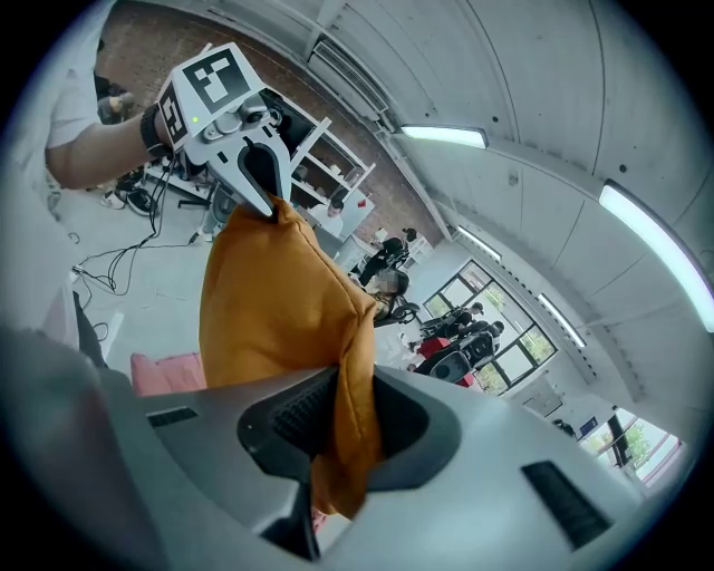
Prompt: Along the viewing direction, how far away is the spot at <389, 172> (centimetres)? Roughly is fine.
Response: 330 centimetres.

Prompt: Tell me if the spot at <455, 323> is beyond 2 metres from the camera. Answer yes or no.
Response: Yes.

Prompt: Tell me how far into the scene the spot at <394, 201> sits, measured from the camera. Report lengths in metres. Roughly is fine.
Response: 3.84 metres.

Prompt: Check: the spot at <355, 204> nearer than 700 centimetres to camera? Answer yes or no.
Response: Yes.

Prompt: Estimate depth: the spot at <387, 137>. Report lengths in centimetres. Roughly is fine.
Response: 243 centimetres.

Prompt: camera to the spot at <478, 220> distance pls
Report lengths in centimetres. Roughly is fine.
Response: 295 centimetres.

